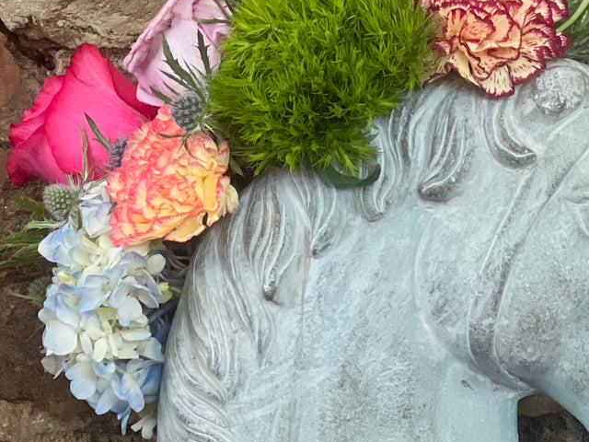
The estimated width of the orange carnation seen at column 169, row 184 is 2.3 inches.
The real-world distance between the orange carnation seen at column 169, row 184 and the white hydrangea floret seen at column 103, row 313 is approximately 2.5 inches.
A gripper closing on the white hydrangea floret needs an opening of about 2.1 inches.
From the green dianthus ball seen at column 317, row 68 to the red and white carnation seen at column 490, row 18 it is 2.9 inches.
